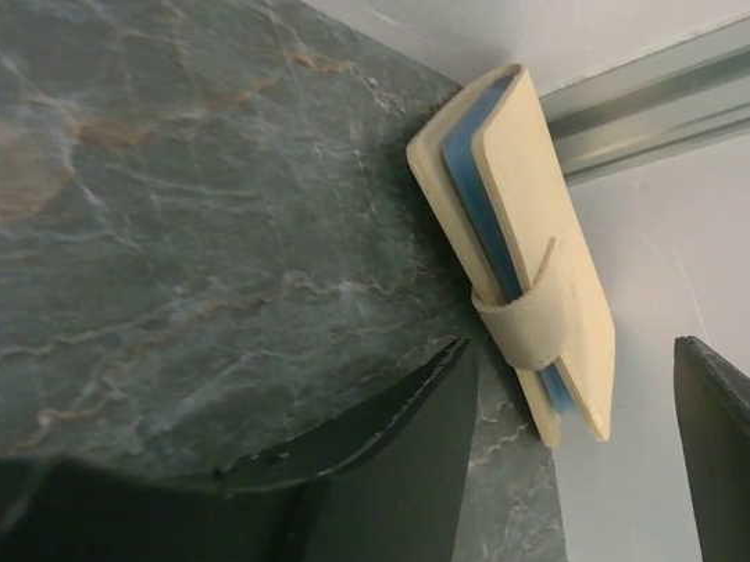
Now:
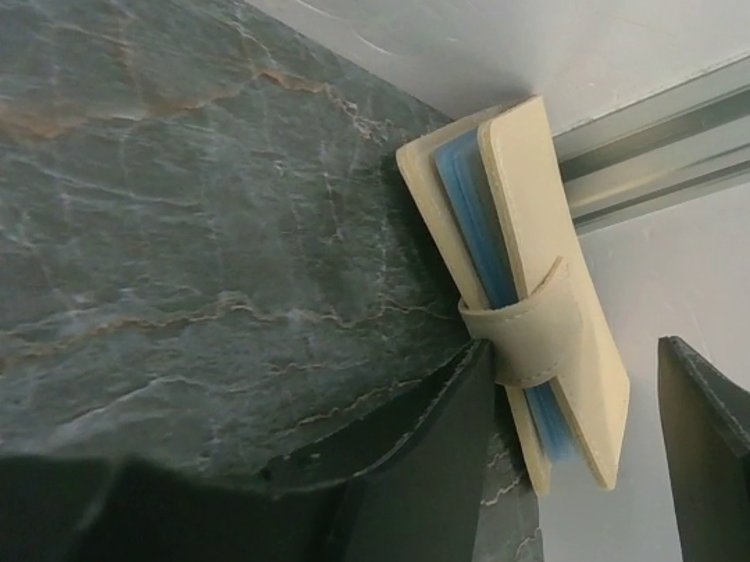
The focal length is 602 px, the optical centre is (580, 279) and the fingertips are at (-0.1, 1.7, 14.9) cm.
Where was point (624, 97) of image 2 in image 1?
[617, 57]
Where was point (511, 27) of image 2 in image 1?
[517, 0]
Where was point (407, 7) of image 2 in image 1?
out of view
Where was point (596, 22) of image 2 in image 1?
out of view
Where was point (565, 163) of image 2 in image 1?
[561, 121]
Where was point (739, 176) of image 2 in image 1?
[726, 134]
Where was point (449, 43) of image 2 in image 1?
[459, 17]
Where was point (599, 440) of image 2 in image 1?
[594, 395]
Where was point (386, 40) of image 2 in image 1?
[397, 12]
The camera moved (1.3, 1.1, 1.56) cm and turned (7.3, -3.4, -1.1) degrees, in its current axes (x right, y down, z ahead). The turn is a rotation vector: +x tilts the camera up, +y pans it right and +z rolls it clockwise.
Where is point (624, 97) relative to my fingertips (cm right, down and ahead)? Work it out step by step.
In image 1: (617, 57)
Lens distortion: small
With the camera's turn undone = (617, 57) rotated by (-7.3, 3.4, 1.1) degrees = (654, 141)
Disparity in y = 141 - 97 = 44 px
Pixels from centre = 141 - 279 = -138 px
Depth = (focal length × move down - pixels from centre × move ahead) / disparity = (602 × 1.1 - (-138) × 1.56) / 44 = (662.2 - (-215.28)) / 44 = 877.48 / 44 = 19.9 cm
Right of the camera = (x - centre x) × depth / focal length = (624 - 580) × 19.9 / 602 = 1.5 cm
Down from the camera = (y - centre y) × depth / focal length = (97 - 279) × 19.9 / 602 = -6.0 cm
Offset = (right, down, depth) - fingertips = (1.5, -6.0, 19.9) - (-0.1, 1.7, 14.9) = (1.6, -7.7, 5.0) cm
Between the fingers? no
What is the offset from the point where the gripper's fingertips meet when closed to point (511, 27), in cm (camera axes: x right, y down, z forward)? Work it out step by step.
In image 1: (517, 0)
Lens distortion: small
With the camera's turn undone = (517, 0) rotated by (-7.3, 3.4, 1.1) degrees = (560, 89)
Disparity in y = 89 - 27 = 62 px
Pixels from centre = 89 - 279 = -190 px
Depth = (focal length × move down - pixels from centre × move ahead) / disparity = (602 × 1.1 - (-190) × 1.56) / 62 = (662.2 - (-296.4)) / 62 = 958.6 / 62 = 15.5 cm
Right of the camera = (x - centre x) × depth / focal length = (511 - 580) × 15.5 / 602 = -1.8 cm
Down from the camera = (y - centre y) × depth / focal length = (27 - 279) × 15.5 / 602 = -6.5 cm
Offset = (right, down, depth) - fingertips = (-1.8, -6.5, 15.5) - (-0.1, 1.7, 14.9) = (-1.7, -8.2, 0.6) cm
Between the fingers? no
